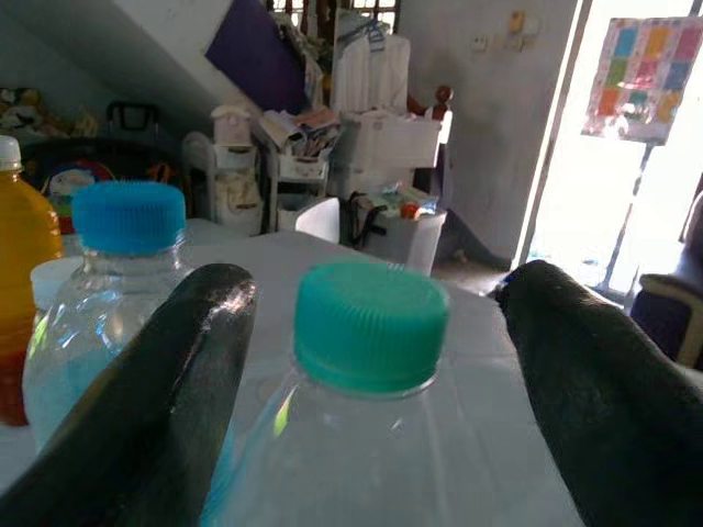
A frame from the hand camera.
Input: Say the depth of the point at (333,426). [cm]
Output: Around 9.7cm.
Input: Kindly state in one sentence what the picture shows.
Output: The picture shows a clear bottle with a green cap between two dark gripper fingers, with other bottles on the table and a cluttered room behind.
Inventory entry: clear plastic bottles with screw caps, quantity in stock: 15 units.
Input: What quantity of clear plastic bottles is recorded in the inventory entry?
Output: The recorded quantity is 15 units.
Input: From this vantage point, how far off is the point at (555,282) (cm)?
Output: The point at (555,282) sits about 8.7cm away.
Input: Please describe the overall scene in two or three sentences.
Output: Several plastic bottles stand on a pale tabletop, with a green-capped clear bottle positioned between two dark gripper fingers. Behind the table is a cluttered room containing white storage containers, assorted belongings and a purple panel. Bright light enters through an opening on the right, where a sheet of multicoloured squares is visible.
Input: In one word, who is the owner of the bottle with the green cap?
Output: Unknown.
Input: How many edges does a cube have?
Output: A cube has twelve edges.
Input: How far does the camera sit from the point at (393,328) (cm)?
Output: Approximately 7.9cm.
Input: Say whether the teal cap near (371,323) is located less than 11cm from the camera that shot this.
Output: yes
